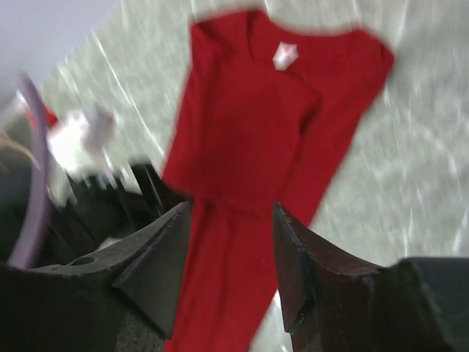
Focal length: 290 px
To narrow the gripper's gap from the small white label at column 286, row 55, is a move to the left or to the right needed?
A: left
B: right
B
Suppose the gripper doesn't move. Would the red t-shirt at column 264, row 133 need to move left to come in line with it?
A: Yes
B: No
A
Which vertical direction in the frame gets the red t-shirt at column 264, row 133 over to the small white label?
A: up
B: down
A
